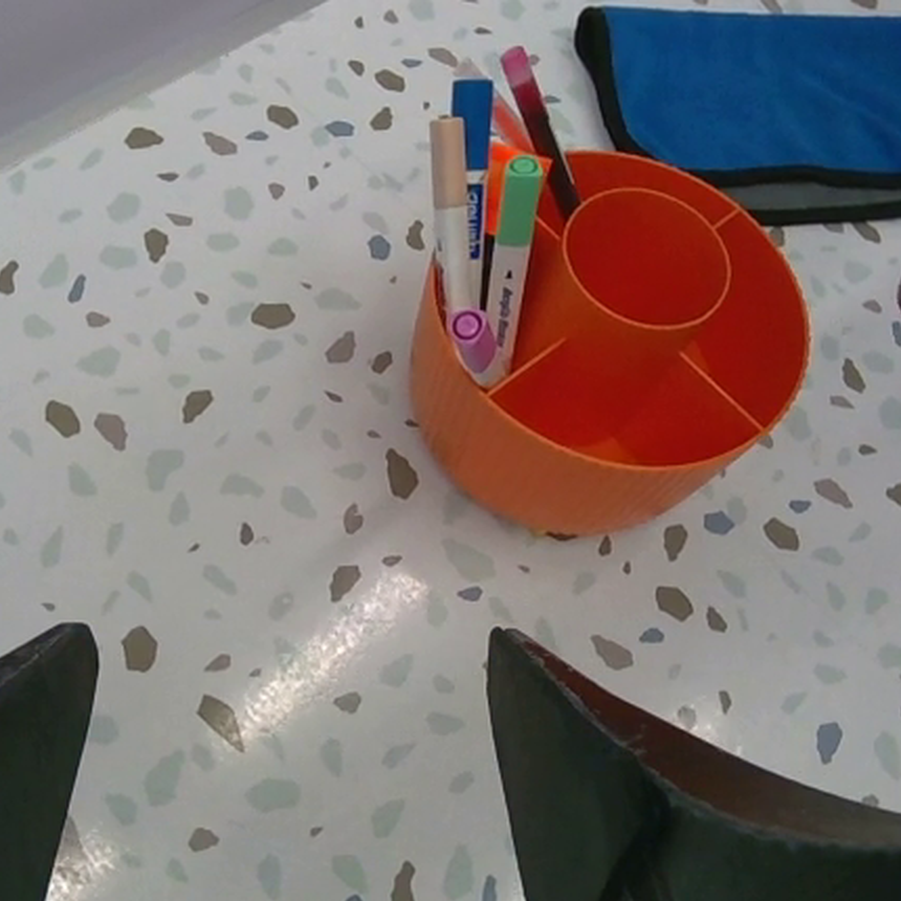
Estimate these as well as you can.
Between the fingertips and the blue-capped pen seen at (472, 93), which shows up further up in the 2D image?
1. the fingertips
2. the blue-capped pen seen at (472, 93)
2.
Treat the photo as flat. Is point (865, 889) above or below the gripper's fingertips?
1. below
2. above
1.
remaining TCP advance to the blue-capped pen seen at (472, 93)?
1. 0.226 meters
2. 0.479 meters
1.
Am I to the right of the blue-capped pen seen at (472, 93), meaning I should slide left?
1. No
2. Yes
1.
